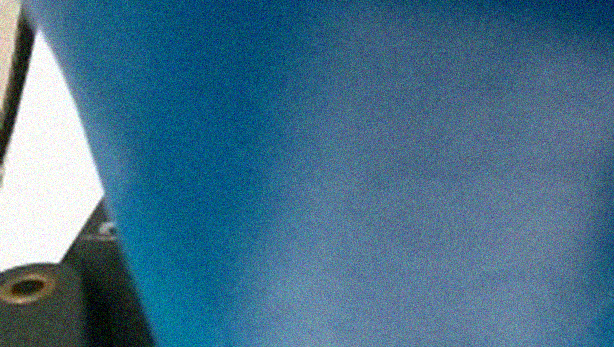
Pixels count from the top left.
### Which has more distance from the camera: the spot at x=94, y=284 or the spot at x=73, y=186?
Of the spot at x=73, y=186 and the spot at x=94, y=284, the more distant from the viewpoint is the spot at x=73, y=186.

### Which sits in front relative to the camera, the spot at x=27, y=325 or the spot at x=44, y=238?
Out of the spot at x=27, y=325 and the spot at x=44, y=238, closest to the camera is the spot at x=27, y=325.

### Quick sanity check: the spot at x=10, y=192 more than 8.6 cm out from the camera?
Yes.

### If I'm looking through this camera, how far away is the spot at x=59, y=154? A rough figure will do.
The estimated depth of the spot at x=59, y=154 from the camera is 22 cm.

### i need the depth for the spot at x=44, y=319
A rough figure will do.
The spot at x=44, y=319 appears at a camera distance of 7 cm.

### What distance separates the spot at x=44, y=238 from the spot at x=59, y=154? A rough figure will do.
The spot at x=44, y=238 and the spot at x=59, y=154 sit about 3 cm from each other.

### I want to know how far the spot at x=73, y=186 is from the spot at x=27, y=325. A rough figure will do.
A straight line from the spot at x=73, y=186 to the spot at x=27, y=325 would be 16 cm long.

